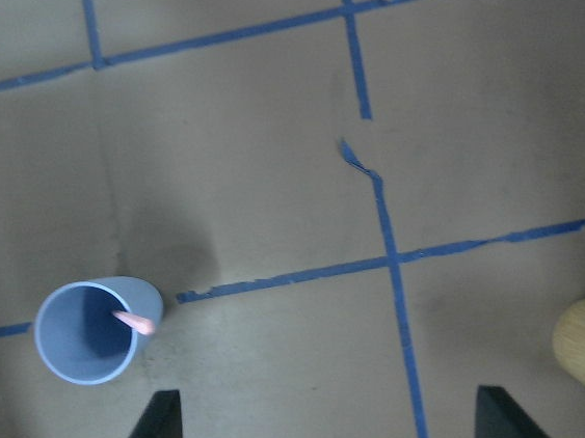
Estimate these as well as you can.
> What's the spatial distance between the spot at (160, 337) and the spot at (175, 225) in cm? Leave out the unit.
11.1
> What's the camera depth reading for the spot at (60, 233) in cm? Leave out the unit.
47.0
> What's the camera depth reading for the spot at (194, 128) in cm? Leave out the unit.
45.9
